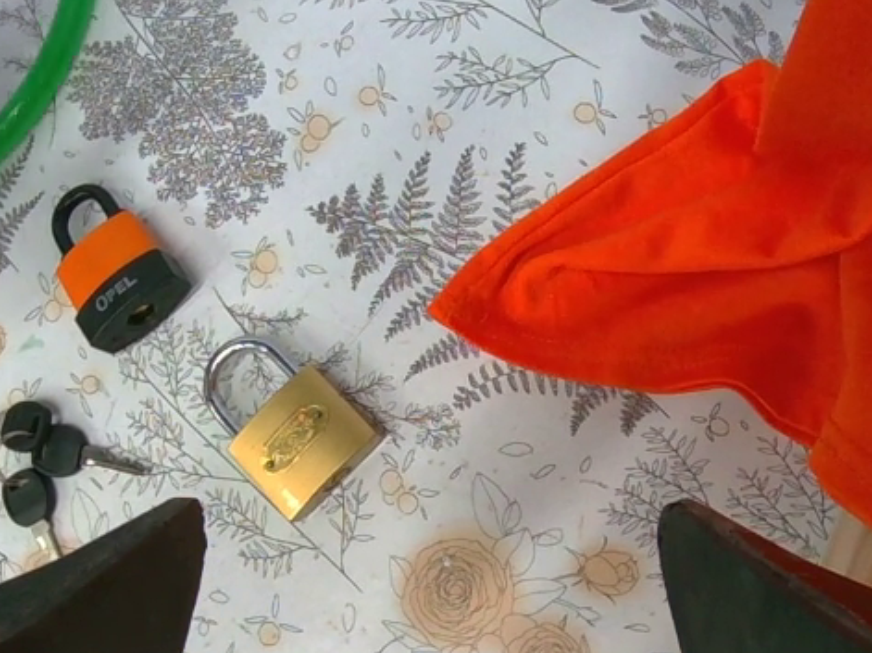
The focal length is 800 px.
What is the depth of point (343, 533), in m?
0.31
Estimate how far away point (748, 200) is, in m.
0.27
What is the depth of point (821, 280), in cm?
27.5
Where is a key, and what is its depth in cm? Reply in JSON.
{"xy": [65, 455], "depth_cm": 33.7}
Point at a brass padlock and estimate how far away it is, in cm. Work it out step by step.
Pixel: (304, 439)
Edges: (234, 460), (320, 373)
Size in pixels = sqrt((320 - 234)**2 + (460 - 373)**2) = 122 px
Actual size ~ 4.7 cm
Depth = focal length * actual size / size in pixels = 800 * 4.7 / 122 = 30.8 cm
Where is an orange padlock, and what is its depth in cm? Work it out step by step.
Pixel: (119, 276)
Edges: (69, 294), (146, 231)
Size in pixels = sqrt((146 - 69)**2 + (294 - 231)**2) = 99 px
Actual size ~ 4.1 cm
Depth = focal length * actual size / size in pixels = 800 * 4.1 / 99 = 33.1 cm
